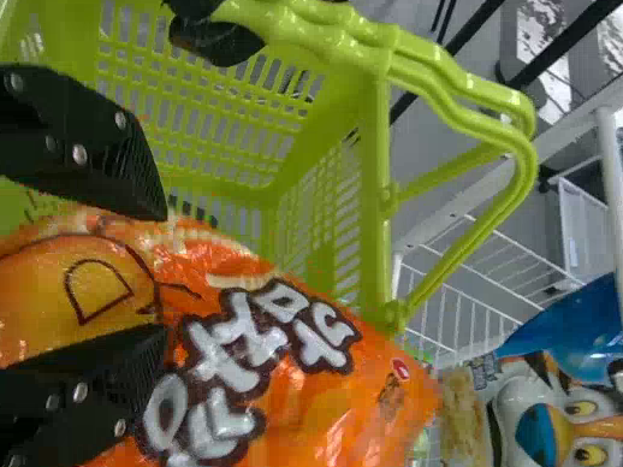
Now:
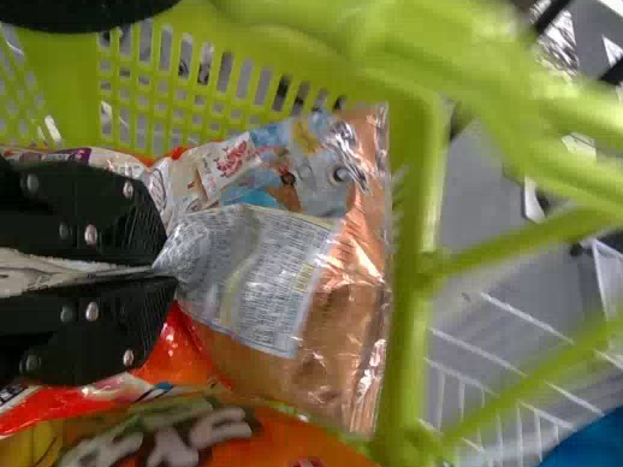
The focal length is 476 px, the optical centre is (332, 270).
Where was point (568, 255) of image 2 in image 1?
[537, 191]
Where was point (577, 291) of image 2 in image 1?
[542, 225]
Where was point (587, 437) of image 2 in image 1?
[539, 323]
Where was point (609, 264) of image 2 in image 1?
[572, 199]
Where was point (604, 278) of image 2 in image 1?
[567, 213]
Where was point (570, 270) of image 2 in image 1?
[537, 204]
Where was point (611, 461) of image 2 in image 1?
[554, 337]
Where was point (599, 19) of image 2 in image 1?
out of view
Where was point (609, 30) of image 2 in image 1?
out of view
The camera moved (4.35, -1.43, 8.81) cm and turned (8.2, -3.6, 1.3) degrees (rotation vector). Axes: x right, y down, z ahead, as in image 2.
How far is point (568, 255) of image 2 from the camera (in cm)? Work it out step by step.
Match in image 1: (537, 191)
Lens distortion: small
Corrected for the turn = (537, 191) rotated by (-8.2, 3.6, -1.3) degrees = (569, 254)
Parallax in x = 569 - 568 = 1 px, too small to triangulate
Depth: about 189.4 cm
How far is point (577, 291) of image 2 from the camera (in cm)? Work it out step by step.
Match in image 1: (542, 225)
Lens distortion: small
Corrected for the turn = (542, 225) rotated by (-8.2, 3.6, -1.3) degrees = (578, 288)
Parallax in y = 288 - 291 = -3 px, too small to triangulate
Depth: about 176.9 cm
